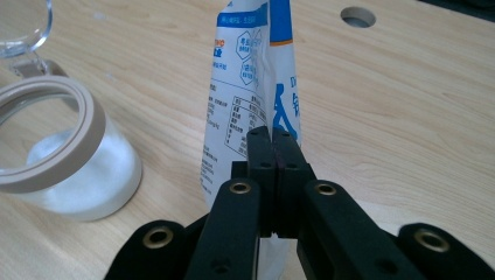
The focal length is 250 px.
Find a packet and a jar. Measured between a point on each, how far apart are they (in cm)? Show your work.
Packet: at (253, 102), depth ≈ 13.1 cm
Jar: at (71, 162), depth ≈ 14.8 cm
Offset across the image ≈ 11.2 cm
Depth offset = 14.8 - 13.1 = 1.7 cm
Straight-line distance = √(offset across the image² + depth offset²) = √(11.2² + 1.7²) = 11.3 cm
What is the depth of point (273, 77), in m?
0.116
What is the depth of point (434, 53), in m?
0.320
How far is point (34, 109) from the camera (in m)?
0.186
